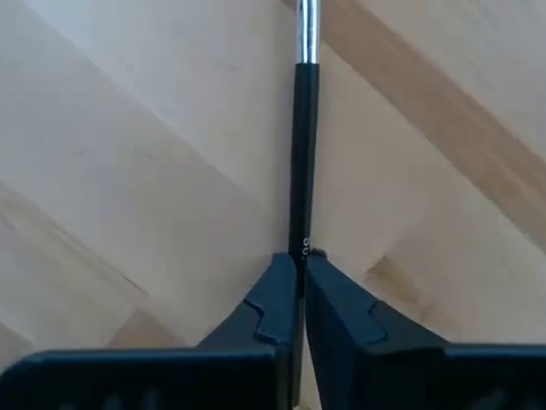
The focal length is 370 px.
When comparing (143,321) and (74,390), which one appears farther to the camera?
(143,321)

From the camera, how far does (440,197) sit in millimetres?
73

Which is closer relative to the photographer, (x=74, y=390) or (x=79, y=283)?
(x=74, y=390)

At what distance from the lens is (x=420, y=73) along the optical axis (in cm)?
6.4

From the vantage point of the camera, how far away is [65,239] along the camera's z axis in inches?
2.96

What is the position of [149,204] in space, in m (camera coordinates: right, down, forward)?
(-0.024, 0.000, 0.072)

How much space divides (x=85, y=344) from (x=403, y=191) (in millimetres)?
79

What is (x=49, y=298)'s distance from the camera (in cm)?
8.1

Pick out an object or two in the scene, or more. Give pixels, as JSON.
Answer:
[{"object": "silver ferrule", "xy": [306, 29]}]

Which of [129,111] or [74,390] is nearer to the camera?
[74,390]

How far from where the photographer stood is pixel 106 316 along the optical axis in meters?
0.083

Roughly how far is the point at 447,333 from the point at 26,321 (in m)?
0.098

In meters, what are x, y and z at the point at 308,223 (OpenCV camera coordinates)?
(0.007, 0.004, 0.076)

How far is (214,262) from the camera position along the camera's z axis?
0.078 metres

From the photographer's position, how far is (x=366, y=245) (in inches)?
3.03

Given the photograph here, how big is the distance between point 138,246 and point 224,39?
44mm

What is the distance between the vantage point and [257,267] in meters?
0.079
